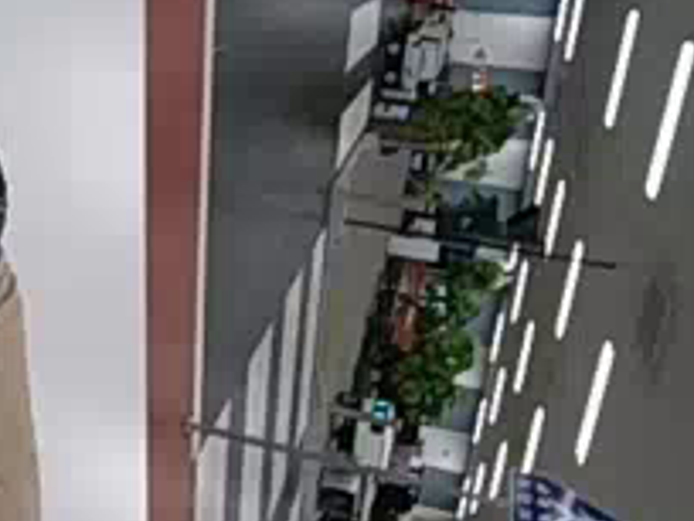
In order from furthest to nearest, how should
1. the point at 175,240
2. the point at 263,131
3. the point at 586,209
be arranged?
1. the point at 586,209
2. the point at 263,131
3. the point at 175,240

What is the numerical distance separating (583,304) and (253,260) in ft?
16.77

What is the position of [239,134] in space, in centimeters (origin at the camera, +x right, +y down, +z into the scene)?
(-56.9, -66.3, 381.6)

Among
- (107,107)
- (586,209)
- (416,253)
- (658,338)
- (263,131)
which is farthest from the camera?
(416,253)

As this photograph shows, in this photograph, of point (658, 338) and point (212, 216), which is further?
point (658, 338)

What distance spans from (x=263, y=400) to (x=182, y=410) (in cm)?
177.8

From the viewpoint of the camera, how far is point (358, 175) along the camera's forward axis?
8.00 meters

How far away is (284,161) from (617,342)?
12.125 ft

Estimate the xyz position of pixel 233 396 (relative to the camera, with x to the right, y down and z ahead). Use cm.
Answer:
(-70.7, 82.9, 452.5)

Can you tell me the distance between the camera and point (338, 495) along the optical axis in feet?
28.00

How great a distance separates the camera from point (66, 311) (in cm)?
51.8

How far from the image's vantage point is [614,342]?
6993mm

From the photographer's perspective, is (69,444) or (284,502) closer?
(69,444)

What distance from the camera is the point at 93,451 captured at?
616 mm

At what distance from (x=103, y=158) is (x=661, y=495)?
539.5cm

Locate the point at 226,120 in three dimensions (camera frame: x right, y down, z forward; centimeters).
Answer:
(-60.1, -68.9, 356.6)

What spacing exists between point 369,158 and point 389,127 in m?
0.59

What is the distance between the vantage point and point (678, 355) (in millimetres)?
5299

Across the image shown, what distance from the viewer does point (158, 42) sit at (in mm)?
2664

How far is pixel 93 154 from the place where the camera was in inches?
20.19

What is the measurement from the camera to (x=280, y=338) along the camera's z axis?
5680 mm

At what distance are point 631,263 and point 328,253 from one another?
2.66m

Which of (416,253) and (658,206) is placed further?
(416,253)
